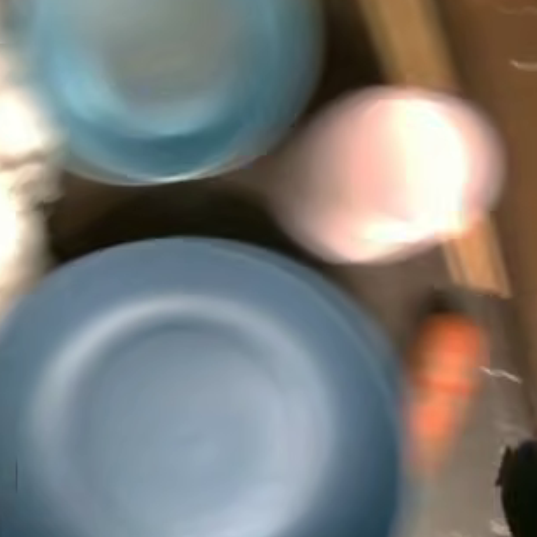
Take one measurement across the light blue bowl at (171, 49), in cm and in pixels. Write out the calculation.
True span ≈ 13.4 cm
Edge pixels: (30, 72), (314, 72)
Span in pixels = 314 - 30 = 284 px
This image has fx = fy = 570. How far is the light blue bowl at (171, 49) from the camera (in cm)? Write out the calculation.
Depth = focal length * true span / span in pixels = 570 * 13.4 / 284 = 26.9 cm
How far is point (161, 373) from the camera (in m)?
0.28
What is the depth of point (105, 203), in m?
0.28
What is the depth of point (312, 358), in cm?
27.4
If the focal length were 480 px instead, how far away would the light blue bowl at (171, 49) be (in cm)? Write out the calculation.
Depth = focal length * true span / span in pixels = 480 * 13.4 / 284 = 22.6 cm
